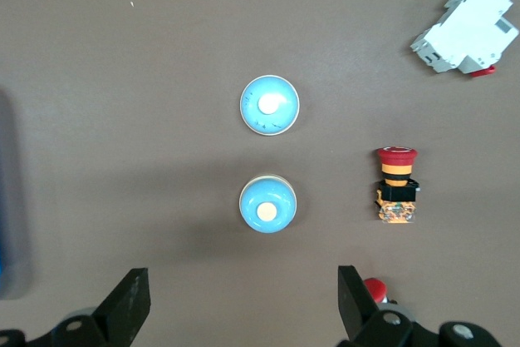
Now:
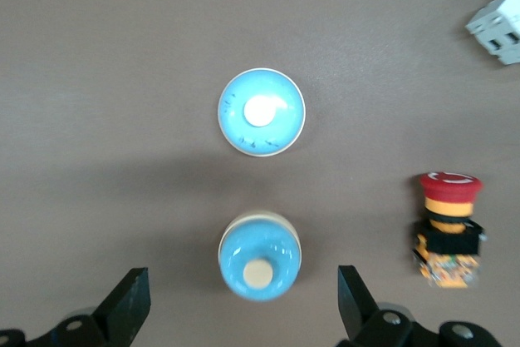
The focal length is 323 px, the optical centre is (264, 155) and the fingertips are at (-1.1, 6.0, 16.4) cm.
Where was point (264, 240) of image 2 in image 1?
[271, 192]
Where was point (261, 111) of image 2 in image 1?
[269, 104]
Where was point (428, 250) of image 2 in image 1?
[382, 199]
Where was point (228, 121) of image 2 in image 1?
[247, 111]
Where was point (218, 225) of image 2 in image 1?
[238, 184]
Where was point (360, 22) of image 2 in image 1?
[337, 43]
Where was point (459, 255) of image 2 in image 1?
[403, 201]
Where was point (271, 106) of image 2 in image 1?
[276, 101]
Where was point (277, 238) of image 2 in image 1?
[280, 191]
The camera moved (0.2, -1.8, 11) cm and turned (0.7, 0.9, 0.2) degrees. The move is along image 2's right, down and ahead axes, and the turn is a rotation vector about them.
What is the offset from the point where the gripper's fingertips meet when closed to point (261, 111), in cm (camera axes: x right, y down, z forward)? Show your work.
Match in image 1: (269, 104)
Lens distortion: small
Without the rotation = (269, 104) rotated by (-0.7, -0.9, -0.2) degrees = (264, 108)
Shift in x = 264 - 261 = 3 px, too small to triangulate
Estimated depth ≈ 20.4 cm
Right of the camera = (x - centre x) * depth / focal length = (261 - 264) * 20.4 / 323 = -0.2 cm
Down from the camera = (y - centre y) * depth / focal length = (111 - 155) * 20.4 / 323 = -2.8 cm
Offset = (right, down, depth) - fingertips = (-0.2, -2.8, 20.4) - (-1.1, 6.0, 16.4) = (0.9, -8.8, 4.0) cm
Between the fingers? no
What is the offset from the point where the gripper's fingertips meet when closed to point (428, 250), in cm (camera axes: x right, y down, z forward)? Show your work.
Match in image 1: (382, 199)
Lens distortion: small
Without the rotation = (382, 199) rotated by (-0.7, -0.9, -0.2) degrees = (377, 202)
Shift in x = 377 - 428 = -51 px
Pixels from centre = 377 - 264 = 113 px
Depth = (focal length * move right - pixels from centre * move ahead) / shift = (323 * 0.2 - 113 * 11) / (-51) = (64.6 - 1243) / (-51) = -1178.4 / (-51) = 23.1 cm
Right of the camera ≈ 11.9 cm
Down from the camera ≈ 6.9 cm
Offset = (right, down, depth) - fingertips = (11.9, 6.9, 23.1) - (-1.1, 6.0, 16.4) = (13.0, 0.9, 6.7) cm
Between the fingers? no
